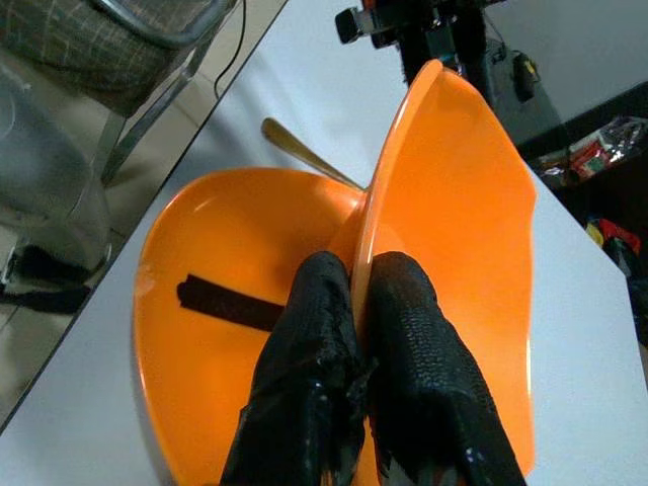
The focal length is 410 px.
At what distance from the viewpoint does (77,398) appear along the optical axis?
0.16 metres

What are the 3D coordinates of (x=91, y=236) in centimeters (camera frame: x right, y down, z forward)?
(-27.8, -0.3, 49.3)

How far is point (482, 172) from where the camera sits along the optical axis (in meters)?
0.17

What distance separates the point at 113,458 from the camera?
158 mm

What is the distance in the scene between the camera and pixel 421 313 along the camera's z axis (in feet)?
0.22

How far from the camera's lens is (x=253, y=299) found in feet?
0.69

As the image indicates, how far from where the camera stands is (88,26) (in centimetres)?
51.1

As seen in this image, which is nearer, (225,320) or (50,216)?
(225,320)

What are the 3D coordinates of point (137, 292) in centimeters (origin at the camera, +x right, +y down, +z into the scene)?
(-7.8, 2.2, 17.3)

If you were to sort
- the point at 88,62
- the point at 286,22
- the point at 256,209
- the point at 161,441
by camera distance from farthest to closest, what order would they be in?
the point at 88,62 > the point at 286,22 > the point at 256,209 > the point at 161,441

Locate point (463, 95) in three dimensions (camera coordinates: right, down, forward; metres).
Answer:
(0.048, -0.049, 0.142)

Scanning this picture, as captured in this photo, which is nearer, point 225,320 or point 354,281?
point 354,281

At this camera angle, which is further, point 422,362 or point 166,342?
point 166,342

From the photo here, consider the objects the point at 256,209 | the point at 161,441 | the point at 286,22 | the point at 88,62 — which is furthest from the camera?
the point at 88,62

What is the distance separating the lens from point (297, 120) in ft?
0.97

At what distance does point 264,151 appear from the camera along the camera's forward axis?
0.26 m

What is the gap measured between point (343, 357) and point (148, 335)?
0.445 feet

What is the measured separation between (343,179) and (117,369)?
18.6 centimetres

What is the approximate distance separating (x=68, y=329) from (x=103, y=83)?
1.696ft

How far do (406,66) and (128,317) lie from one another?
0.17 m

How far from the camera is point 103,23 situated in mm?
509

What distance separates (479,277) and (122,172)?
2.646 feet

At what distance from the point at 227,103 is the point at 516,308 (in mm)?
208
